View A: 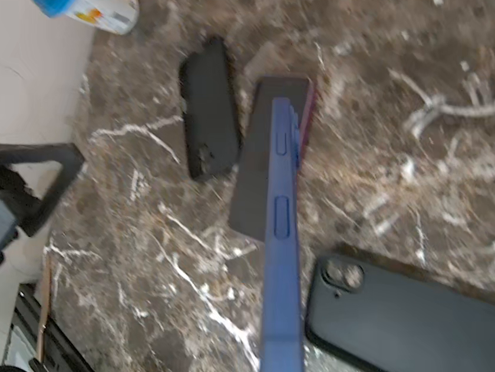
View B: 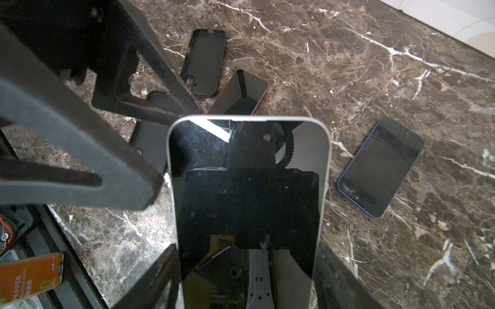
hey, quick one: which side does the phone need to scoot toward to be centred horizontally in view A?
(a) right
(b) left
b

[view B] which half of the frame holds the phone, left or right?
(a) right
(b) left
a

